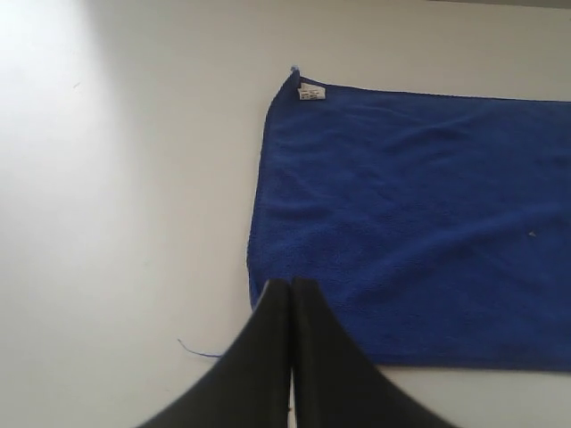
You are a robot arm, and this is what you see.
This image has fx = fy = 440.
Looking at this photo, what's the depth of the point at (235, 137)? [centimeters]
37.3 centimeters
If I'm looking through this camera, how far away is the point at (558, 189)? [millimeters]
341 millimeters
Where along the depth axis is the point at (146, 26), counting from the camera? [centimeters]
52.4 centimeters
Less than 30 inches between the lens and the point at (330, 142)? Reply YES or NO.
YES
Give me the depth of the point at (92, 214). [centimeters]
30.1 centimeters
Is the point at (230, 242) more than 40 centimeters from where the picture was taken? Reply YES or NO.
NO
